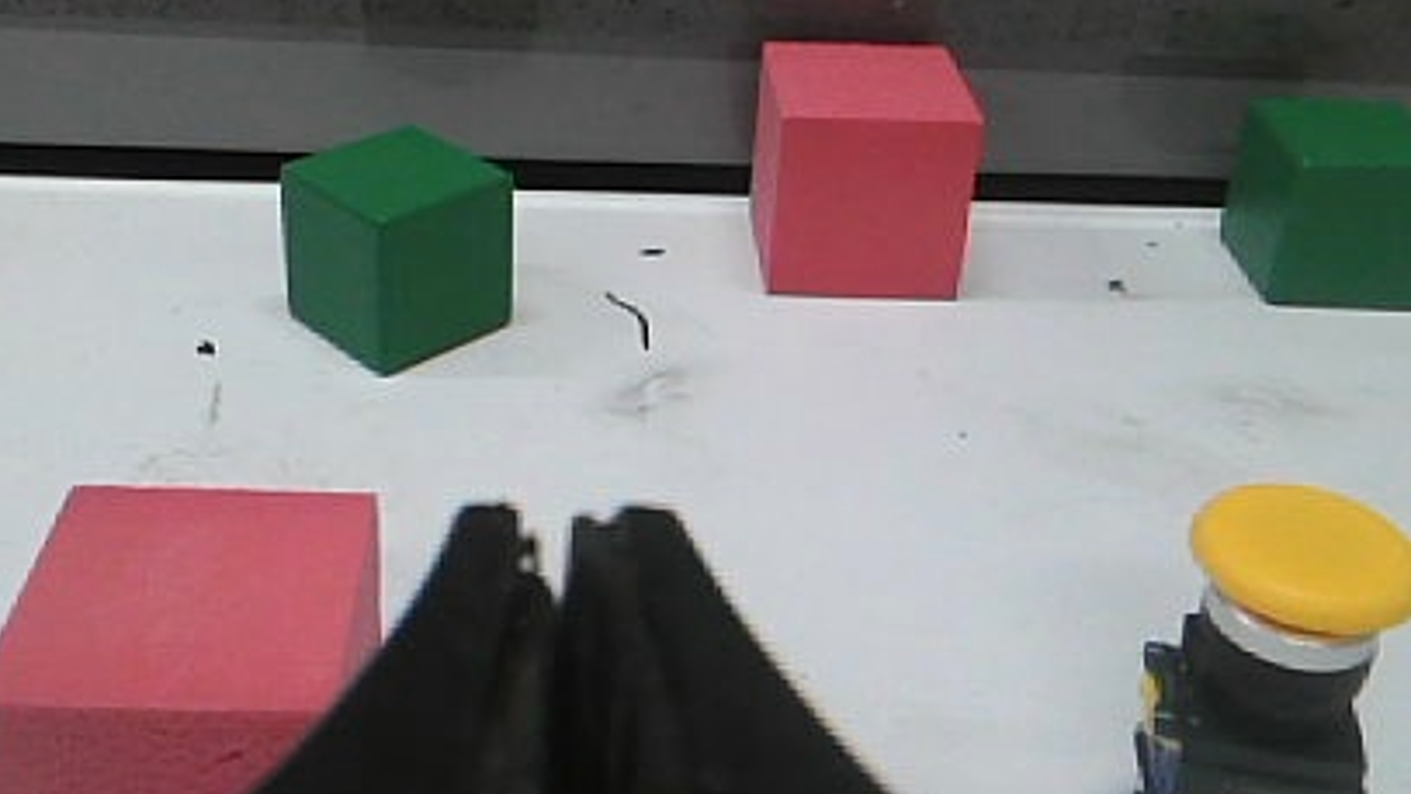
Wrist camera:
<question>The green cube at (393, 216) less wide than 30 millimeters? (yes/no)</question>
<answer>No.</answer>
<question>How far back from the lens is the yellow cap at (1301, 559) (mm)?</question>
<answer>292</answer>
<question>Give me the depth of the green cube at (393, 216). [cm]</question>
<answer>45.7</answer>
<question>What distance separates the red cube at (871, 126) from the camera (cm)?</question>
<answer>49.6</answer>
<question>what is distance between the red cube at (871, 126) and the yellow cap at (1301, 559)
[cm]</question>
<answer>22.5</answer>
